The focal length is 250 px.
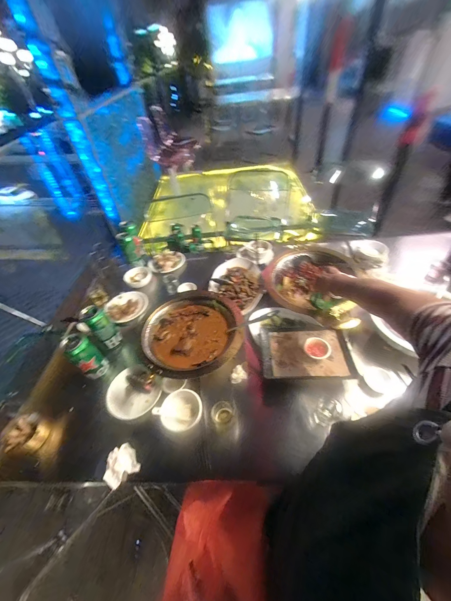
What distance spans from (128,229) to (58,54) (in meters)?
1.401

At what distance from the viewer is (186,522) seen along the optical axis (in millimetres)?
472

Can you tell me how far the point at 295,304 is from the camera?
0.855 m

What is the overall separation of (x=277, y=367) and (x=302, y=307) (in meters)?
0.246

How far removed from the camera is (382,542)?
0.592 ft

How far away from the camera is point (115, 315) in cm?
93.2

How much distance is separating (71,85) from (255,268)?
1.801 metres

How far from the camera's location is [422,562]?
0.155m

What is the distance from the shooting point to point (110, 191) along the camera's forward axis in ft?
7.071

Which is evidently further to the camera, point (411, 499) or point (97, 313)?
point (97, 313)

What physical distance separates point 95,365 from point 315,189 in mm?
1910

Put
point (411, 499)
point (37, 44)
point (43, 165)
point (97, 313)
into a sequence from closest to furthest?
1. point (411, 499)
2. point (97, 313)
3. point (37, 44)
4. point (43, 165)

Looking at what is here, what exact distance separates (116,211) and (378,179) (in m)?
2.253

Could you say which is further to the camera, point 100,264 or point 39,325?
point 39,325

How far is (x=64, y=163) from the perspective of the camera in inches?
88.15

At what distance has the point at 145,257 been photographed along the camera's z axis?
115.2cm

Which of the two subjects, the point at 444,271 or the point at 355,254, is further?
the point at 355,254

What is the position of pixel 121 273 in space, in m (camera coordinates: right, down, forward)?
(-0.488, -0.127, 1.160)

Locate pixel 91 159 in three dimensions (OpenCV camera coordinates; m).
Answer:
(-1.043, -1.097, 1.921)

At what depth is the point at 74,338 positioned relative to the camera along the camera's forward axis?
690mm

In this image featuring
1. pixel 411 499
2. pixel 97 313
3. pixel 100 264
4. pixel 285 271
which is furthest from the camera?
pixel 100 264

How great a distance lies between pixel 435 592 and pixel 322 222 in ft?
7.193

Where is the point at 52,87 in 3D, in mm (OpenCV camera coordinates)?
(-1114, -1373, 1595)
